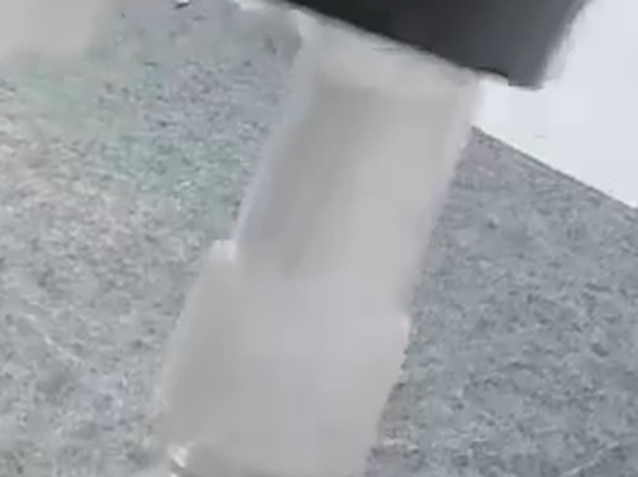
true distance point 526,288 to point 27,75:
23.8 centimeters.
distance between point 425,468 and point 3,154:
21.2 centimeters.
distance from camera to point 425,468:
32.0 centimeters.
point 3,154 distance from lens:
42.2 centimeters.
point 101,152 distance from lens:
43.8 centimeters.
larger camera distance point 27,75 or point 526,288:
Point 27,75.
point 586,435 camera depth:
34.8 centimeters.
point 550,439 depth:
34.3 centimeters.
